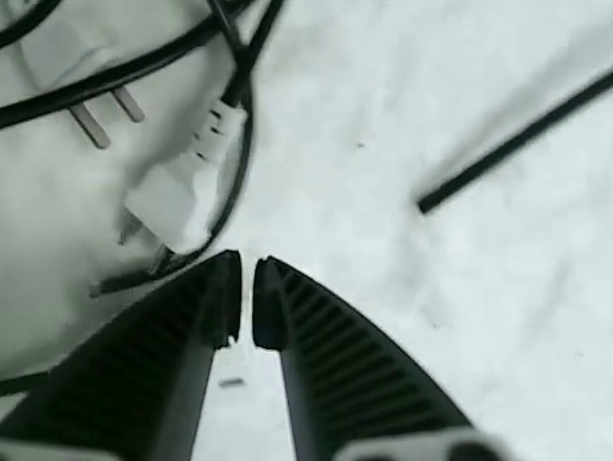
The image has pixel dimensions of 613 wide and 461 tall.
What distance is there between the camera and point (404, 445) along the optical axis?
0.081m

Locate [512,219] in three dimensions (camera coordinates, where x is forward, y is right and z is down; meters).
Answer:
(0.170, 0.056, -0.003)

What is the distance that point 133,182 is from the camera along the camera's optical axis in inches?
6.41

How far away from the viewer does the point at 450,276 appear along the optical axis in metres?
0.177

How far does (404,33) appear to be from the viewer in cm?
15.0

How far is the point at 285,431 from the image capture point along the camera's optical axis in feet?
0.645

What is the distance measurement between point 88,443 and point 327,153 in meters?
0.100

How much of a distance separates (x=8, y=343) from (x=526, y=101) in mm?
164

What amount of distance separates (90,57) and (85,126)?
0.019 meters

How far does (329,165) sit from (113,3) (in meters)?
0.069

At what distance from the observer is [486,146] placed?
162 mm

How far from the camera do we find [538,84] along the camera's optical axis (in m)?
0.156

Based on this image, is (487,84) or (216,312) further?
(487,84)

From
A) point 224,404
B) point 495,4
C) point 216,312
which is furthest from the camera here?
point 224,404

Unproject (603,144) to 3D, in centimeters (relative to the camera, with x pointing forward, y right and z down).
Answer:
(16.2, 7.7, -2.3)

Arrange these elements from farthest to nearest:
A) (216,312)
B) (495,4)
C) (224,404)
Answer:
(224,404) > (495,4) > (216,312)

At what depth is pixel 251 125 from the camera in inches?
6.10

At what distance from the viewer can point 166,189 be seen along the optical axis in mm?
150

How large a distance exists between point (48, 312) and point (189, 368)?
3.74 inches

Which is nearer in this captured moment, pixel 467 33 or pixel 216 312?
pixel 216 312

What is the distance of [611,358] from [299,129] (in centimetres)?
11.5

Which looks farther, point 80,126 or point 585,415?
point 585,415

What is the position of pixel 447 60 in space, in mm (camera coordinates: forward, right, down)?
(153, 36, -43)
